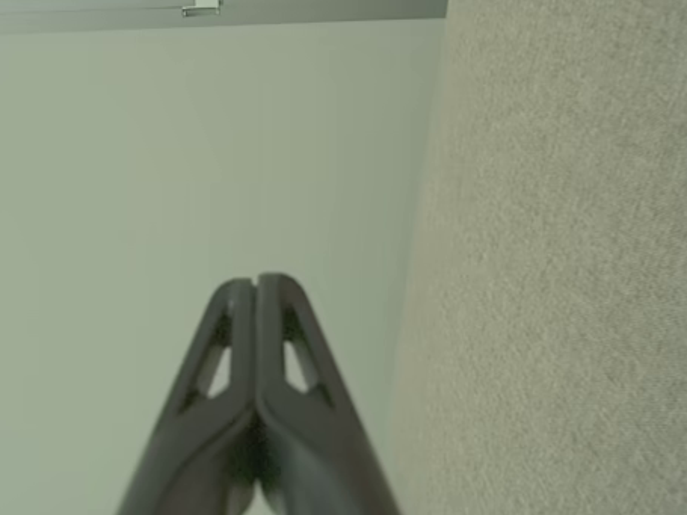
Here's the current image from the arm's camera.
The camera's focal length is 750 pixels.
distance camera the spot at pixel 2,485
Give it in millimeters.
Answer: 842
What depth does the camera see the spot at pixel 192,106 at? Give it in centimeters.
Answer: 66.9
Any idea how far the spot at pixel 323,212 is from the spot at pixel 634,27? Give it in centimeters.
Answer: 55.4
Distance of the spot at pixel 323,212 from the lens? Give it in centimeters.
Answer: 75.5
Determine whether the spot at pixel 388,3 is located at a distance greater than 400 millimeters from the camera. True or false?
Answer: True.
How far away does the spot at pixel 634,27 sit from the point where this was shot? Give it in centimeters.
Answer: 21.1
